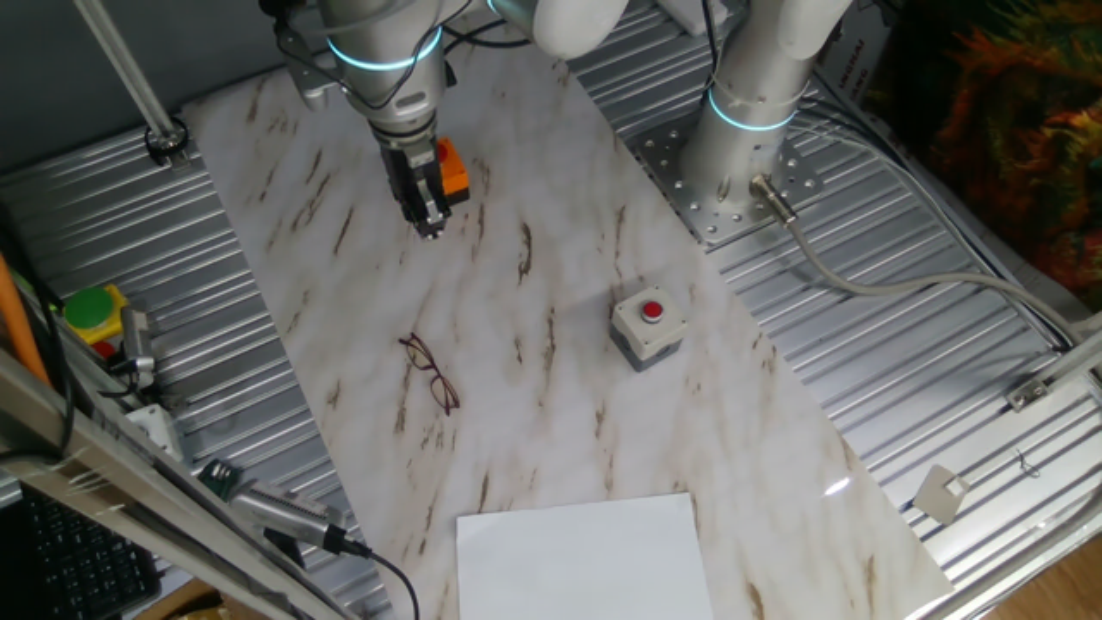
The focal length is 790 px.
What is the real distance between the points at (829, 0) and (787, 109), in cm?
18.8
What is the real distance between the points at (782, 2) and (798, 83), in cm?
15.6
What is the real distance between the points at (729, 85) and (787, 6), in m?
0.17
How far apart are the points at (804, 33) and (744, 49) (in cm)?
8.2
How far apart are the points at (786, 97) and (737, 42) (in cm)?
10.2
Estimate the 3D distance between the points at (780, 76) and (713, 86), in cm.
10.9
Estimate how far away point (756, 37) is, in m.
0.97
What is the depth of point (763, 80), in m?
1.01
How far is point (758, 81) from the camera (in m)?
1.01
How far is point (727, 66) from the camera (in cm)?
103.3
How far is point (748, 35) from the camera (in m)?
0.98
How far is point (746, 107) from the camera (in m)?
1.06
